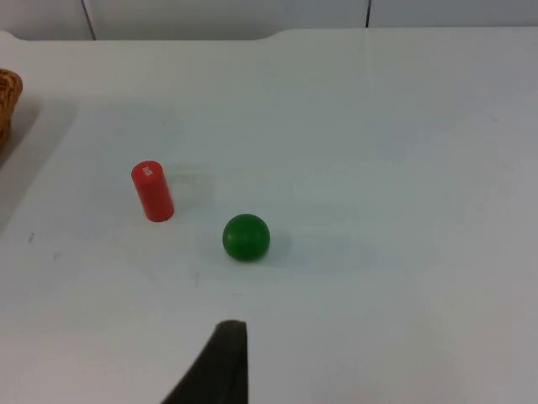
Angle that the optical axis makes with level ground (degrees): 48 deg
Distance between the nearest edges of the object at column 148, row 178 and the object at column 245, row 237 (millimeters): 71 mm
